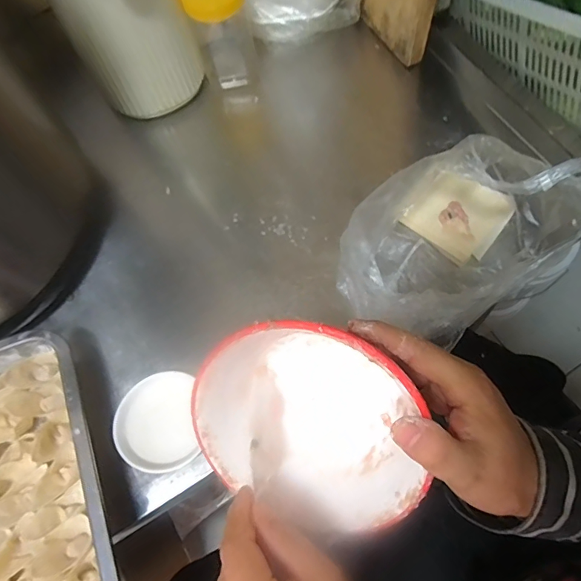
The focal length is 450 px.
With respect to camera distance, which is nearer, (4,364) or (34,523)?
(34,523)

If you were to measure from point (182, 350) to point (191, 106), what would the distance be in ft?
1.113

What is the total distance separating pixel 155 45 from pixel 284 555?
0.523 metres

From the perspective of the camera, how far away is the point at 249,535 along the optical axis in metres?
0.240

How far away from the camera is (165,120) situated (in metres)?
0.638

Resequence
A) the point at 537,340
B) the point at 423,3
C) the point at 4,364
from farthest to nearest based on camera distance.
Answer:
the point at 537,340 → the point at 423,3 → the point at 4,364

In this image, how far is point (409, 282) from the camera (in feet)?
1.544

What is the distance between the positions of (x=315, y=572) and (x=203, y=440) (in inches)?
4.36

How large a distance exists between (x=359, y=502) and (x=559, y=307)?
1111 millimetres

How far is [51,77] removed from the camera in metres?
0.603

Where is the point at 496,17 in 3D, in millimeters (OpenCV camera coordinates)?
(269, -348, 593)

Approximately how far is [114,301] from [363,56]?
473 mm

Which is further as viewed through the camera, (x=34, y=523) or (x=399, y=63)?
(x=399, y=63)

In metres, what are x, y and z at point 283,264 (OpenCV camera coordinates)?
(-0.005, -0.025, 0.505)

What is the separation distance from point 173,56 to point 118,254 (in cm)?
23.3

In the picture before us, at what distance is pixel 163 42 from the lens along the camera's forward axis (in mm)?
537

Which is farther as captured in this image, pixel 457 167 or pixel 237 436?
pixel 457 167

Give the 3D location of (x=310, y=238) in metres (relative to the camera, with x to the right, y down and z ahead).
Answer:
(0.025, -0.055, 0.513)

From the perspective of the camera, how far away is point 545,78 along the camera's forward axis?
1.864ft

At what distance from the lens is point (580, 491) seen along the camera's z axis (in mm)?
246

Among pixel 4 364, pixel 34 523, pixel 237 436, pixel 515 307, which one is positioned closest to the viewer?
pixel 237 436

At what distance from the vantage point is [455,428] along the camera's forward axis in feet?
0.828

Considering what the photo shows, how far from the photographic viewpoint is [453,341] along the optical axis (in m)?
0.416
